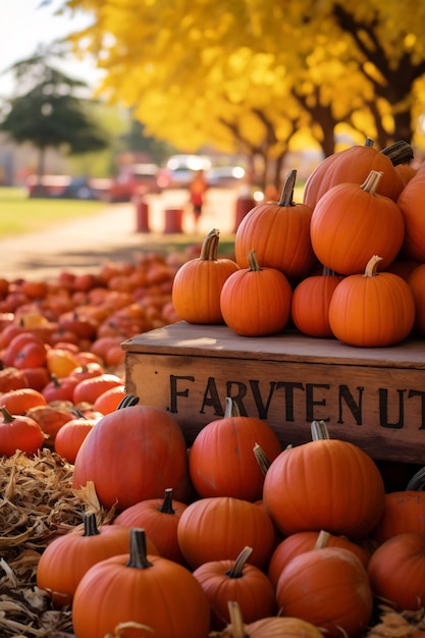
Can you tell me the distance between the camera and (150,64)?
1585 cm

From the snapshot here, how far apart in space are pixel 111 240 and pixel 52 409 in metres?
16.6

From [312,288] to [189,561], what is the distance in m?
1.22

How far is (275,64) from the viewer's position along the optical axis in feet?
36.9

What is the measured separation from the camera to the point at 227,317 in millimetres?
3359

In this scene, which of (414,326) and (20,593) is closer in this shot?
(20,593)

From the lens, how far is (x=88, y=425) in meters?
3.60

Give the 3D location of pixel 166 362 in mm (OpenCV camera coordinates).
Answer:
(-172, 162, 3227)

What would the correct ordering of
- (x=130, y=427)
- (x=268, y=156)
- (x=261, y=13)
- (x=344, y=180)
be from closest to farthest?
1. (x=130, y=427)
2. (x=344, y=180)
3. (x=261, y=13)
4. (x=268, y=156)

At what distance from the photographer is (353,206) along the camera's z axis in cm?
318

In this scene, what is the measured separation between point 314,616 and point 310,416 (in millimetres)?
977

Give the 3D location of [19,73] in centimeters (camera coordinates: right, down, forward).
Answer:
(-1515, -1928, 6781)

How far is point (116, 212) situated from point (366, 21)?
952 inches

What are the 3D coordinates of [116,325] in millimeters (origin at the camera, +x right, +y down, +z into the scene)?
(-739, 51, 6652)

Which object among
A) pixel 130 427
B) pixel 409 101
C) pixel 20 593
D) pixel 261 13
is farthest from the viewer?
pixel 409 101

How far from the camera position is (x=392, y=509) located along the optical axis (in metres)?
2.64

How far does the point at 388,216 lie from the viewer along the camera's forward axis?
3.18m

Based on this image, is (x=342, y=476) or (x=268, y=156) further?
(x=268, y=156)

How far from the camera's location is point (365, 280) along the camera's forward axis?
309 cm

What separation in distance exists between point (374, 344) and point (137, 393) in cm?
91

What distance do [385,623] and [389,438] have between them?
89 centimetres

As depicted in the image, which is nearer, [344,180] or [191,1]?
[344,180]

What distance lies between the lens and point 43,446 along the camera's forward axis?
12.9 ft
